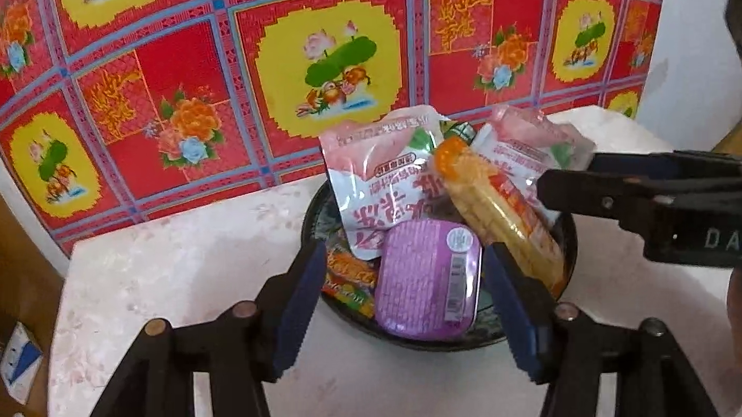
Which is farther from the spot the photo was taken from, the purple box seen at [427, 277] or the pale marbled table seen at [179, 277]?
The pale marbled table
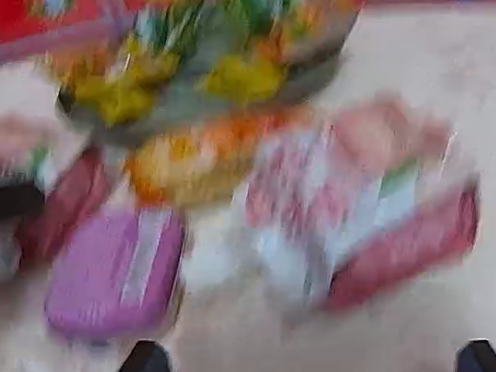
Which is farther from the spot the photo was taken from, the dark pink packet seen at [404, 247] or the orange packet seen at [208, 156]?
The orange packet
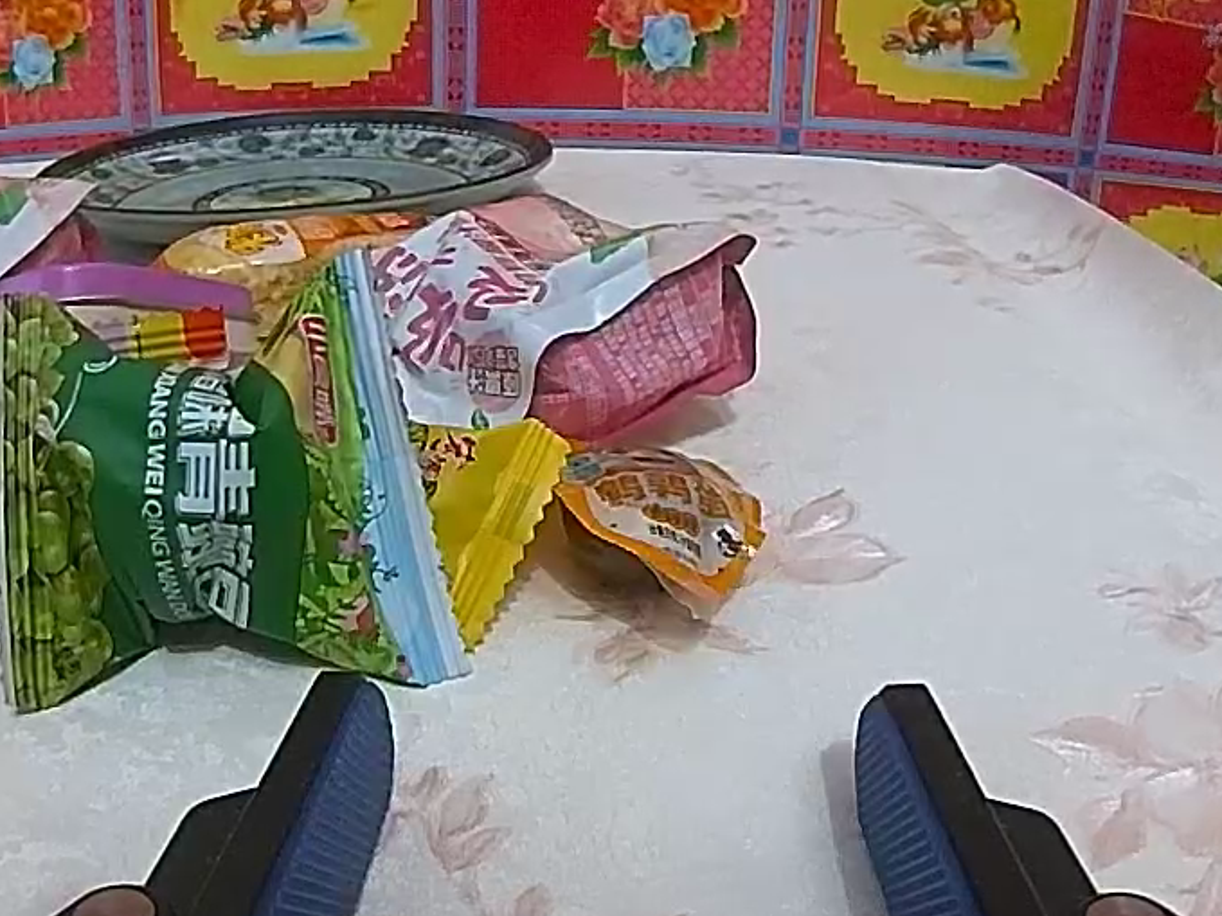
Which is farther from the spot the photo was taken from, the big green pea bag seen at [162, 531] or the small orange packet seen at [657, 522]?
The small orange packet
